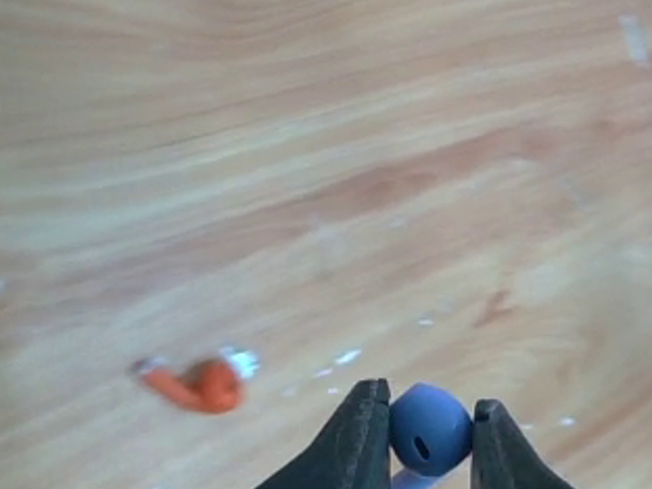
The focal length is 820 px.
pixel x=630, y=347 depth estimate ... 15.1 inches.
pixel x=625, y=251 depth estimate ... 15.1 inches.
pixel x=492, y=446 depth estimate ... 4.2 inches.
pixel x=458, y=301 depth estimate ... 12.8 inches.
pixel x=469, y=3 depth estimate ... 13.1 inches.
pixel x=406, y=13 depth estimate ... 12.4 inches.
